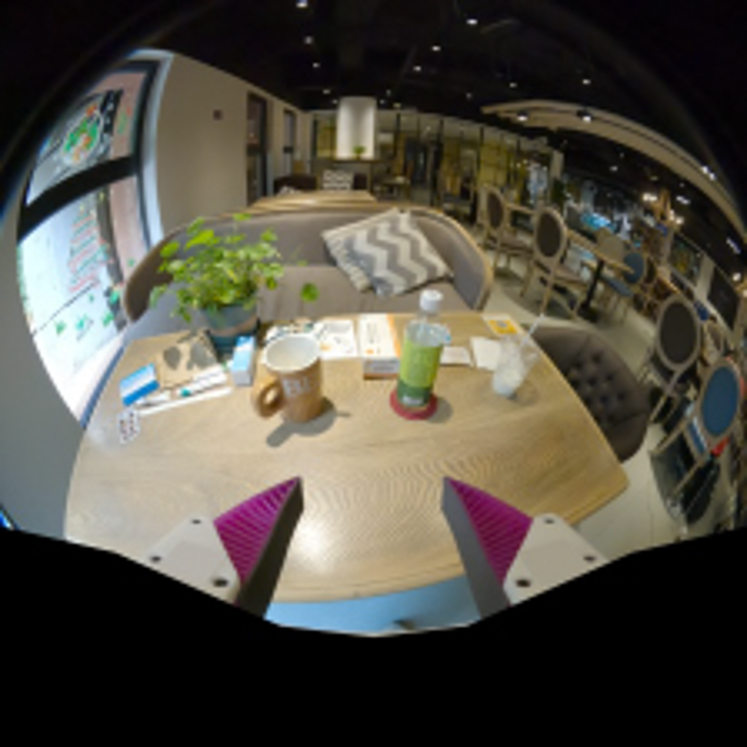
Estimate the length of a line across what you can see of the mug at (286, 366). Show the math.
Physical span ≈ 13.6 cm
Endpoints: (286, 335), (286, 418)
Span in pixels = 418 - 335 = 83 px
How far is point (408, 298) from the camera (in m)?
1.293
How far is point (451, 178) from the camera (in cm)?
498.5
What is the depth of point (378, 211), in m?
1.422
